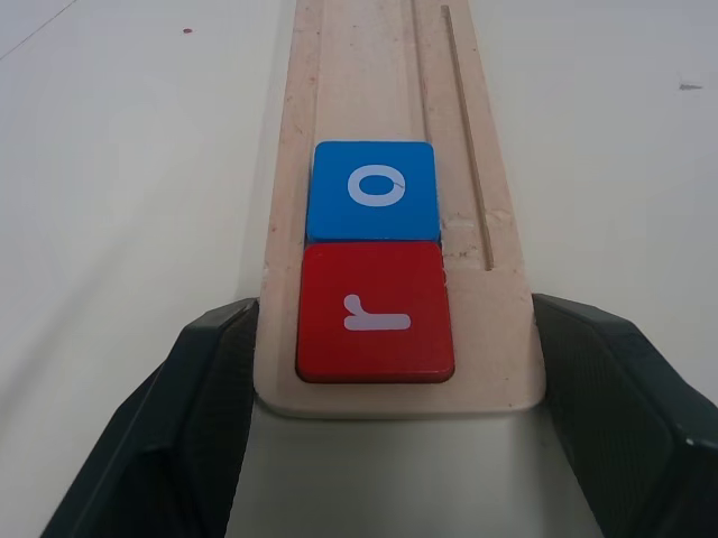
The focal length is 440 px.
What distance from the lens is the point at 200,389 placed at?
0.223ft

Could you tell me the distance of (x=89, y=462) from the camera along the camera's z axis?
0.199 feet

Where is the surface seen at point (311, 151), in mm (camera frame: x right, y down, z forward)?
(-13, -33, 123)

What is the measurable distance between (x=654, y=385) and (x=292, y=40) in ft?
0.467

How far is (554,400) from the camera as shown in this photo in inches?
3.52

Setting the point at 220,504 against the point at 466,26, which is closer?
the point at 220,504

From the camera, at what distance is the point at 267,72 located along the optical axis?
147 millimetres

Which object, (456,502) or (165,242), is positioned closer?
(456,502)

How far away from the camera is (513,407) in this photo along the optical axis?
8.7cm

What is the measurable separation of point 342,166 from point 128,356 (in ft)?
0.221

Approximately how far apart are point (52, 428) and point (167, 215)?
0.057 meters

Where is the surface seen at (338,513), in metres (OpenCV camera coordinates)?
(-0.004, 0.046, 0.083)

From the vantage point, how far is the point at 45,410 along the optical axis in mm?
94

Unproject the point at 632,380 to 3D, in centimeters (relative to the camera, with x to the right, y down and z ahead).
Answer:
(4.1, 1.7, 6.7)

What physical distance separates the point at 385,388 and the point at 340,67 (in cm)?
10.5

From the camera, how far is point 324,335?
3.55 inches

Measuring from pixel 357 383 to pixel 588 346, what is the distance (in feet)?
0.144

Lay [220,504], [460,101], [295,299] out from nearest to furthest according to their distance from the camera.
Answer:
1. [220,504]
2. [295,299]
3. [460,101]

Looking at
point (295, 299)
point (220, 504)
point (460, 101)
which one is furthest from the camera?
point (460, 101)

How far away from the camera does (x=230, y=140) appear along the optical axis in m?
0.132

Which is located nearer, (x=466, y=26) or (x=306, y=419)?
(x=306, y=419)

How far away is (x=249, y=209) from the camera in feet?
0.394

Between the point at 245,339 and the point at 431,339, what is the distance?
38mm
